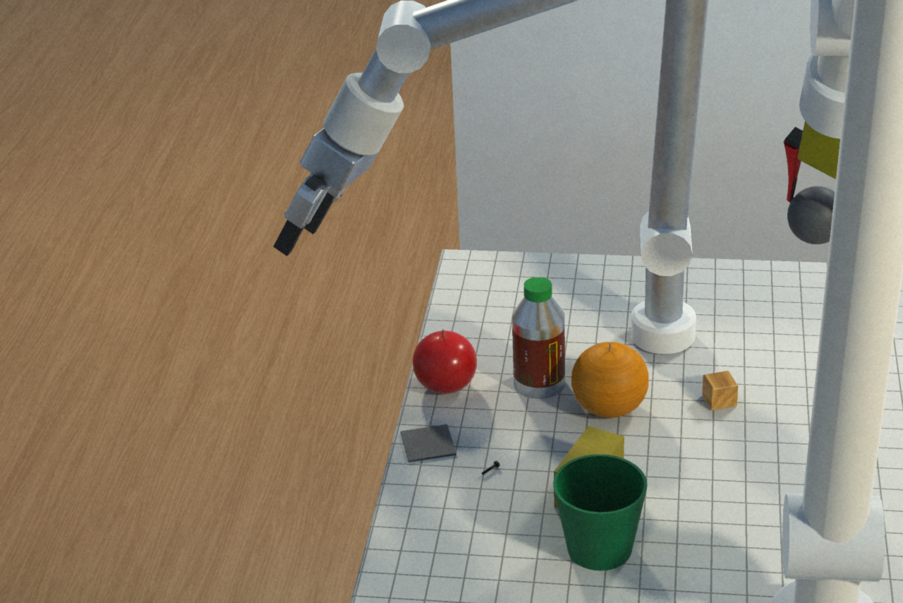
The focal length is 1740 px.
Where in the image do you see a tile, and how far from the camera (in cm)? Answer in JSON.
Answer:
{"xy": [427, 443], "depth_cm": 183.5}

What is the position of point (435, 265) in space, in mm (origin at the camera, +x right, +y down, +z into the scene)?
(-34, -77, 3698)

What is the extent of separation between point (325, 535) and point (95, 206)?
51.23 inches

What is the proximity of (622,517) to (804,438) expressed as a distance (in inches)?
11.68

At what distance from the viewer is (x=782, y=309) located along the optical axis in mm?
2021

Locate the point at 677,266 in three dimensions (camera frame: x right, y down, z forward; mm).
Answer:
(246, -38, 1893)

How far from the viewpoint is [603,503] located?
170.0 cm

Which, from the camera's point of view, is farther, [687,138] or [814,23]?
[687,138]

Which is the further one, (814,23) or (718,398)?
(718,398)

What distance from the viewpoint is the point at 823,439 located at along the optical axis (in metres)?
1.41

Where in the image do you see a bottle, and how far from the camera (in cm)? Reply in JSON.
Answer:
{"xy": [538, 342], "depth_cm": 185.5}

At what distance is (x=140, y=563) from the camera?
2.95 m

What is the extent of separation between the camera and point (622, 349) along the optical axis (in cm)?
184.0

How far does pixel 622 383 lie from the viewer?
5.960 ft

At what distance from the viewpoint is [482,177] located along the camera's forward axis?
92.40 inches

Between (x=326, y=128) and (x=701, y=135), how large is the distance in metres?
0.62

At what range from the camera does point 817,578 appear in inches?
59.13

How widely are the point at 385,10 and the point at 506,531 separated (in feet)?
10.71

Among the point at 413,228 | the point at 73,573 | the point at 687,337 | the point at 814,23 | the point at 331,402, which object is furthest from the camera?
the point at 413,228
